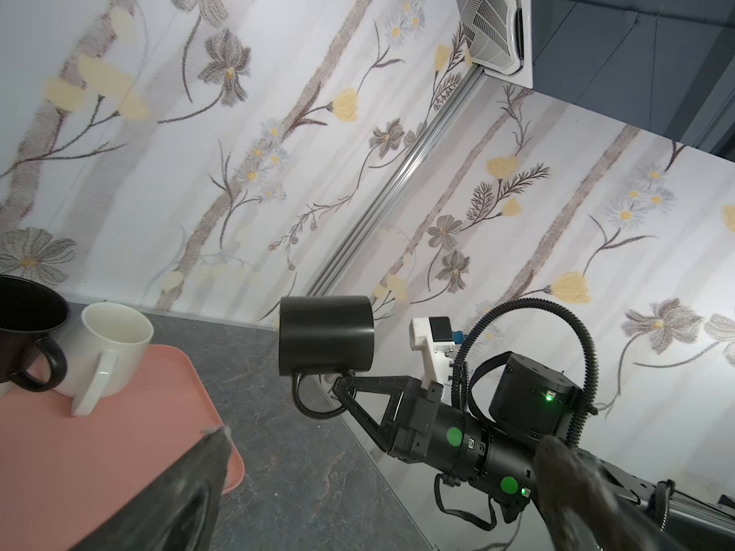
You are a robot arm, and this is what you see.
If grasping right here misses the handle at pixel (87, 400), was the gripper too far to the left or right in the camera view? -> right
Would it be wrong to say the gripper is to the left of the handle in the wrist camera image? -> yes
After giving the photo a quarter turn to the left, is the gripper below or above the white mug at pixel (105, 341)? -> above
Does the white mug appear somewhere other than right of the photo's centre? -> yes
